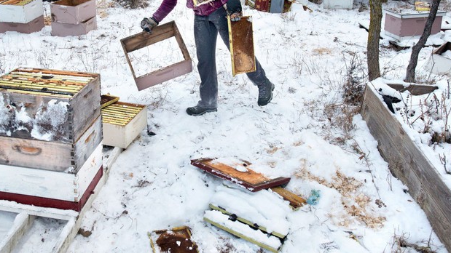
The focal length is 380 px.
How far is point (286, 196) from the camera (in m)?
2.77
